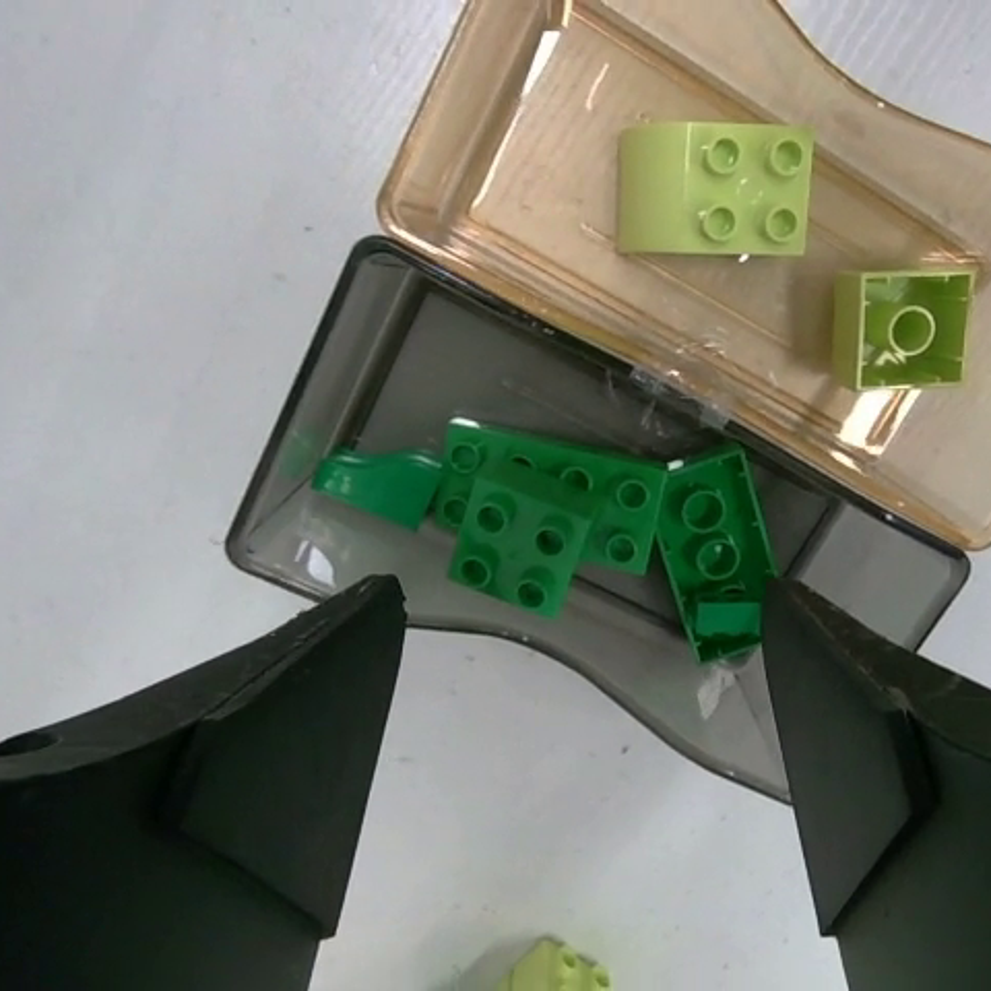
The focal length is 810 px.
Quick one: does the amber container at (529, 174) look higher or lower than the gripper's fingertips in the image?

higher

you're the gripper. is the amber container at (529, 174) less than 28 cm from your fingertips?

yes

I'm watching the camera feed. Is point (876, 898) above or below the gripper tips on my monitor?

below

